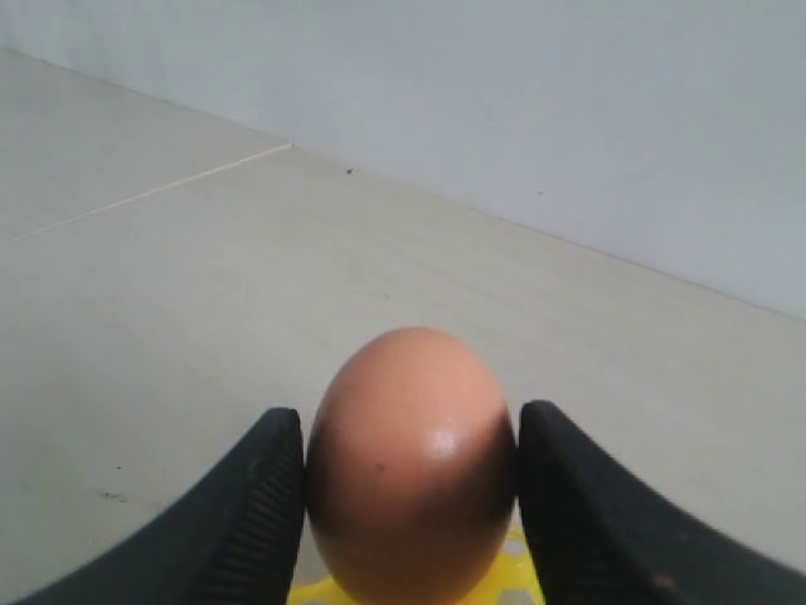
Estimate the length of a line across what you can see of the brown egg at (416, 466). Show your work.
True size ≈ 3.7 cm
Endpoints: (307, 466), (513, 466)
Apparent size = 513 - 307 = 206 px
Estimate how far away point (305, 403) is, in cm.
35.0
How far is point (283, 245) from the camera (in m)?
0.515
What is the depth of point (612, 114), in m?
0.411
